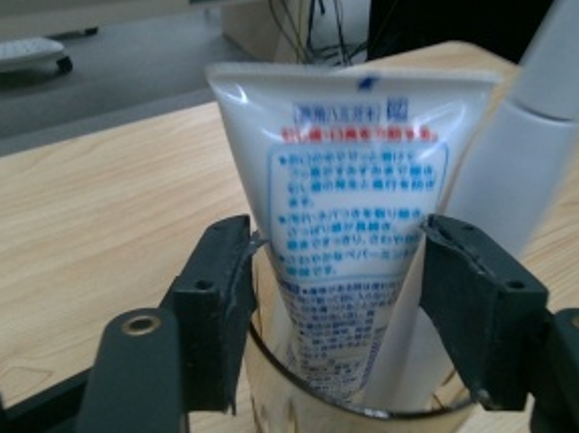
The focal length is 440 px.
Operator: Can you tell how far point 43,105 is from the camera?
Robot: Somewhere near 134.3 cm.
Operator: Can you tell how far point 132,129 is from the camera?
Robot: Somewhere near 33.8 cm.
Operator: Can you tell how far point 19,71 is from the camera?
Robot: Somewhere near 148.6 cm.
